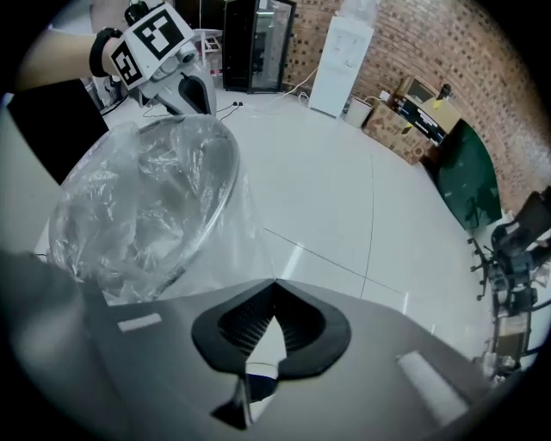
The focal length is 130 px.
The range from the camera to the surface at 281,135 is 0.65 m.
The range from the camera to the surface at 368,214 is 0.47 m.
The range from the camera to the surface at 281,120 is 0.76 m.
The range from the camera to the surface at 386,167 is 0.68 m.
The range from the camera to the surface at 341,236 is 0.41 m.
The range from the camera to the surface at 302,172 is 0.52 m.
